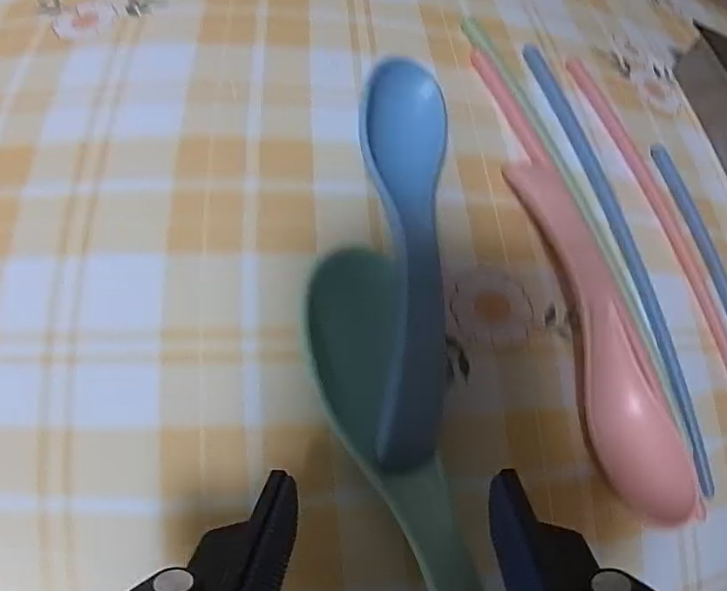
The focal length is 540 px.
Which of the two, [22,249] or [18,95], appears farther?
[18,95]

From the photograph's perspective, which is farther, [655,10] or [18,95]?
[655,10]

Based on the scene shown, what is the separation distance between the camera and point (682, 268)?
0.214m

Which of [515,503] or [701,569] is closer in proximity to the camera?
[515,503]

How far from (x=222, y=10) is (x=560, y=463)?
235mm

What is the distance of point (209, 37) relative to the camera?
208 millimetres

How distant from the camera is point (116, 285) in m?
0.154

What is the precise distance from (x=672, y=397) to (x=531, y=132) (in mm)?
126

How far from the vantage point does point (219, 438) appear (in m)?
0.143

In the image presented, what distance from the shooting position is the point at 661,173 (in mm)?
239

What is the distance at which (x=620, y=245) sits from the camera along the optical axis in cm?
20.9

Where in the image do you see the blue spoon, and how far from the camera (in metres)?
(406, 217), 0.171 metres

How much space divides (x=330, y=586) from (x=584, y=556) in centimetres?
7.9

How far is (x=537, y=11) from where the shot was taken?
27.8 cm

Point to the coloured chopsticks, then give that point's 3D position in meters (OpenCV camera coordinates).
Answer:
(612,252), at (0.101, -0.019, 0.202)

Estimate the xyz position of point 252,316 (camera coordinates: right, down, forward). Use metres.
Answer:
(-0.034, 0.006, 0.160)

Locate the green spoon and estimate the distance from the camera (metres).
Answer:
[394, 461], 0.139 metres

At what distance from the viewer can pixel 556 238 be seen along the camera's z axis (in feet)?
0.595

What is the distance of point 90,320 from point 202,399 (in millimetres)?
43

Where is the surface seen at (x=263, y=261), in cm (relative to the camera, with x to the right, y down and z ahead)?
(-3.2, -1.1, 16.9)

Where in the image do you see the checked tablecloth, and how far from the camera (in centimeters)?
(45, 287), 14.8 centimeters

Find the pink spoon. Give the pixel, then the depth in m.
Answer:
(612, 356), 0.167 m
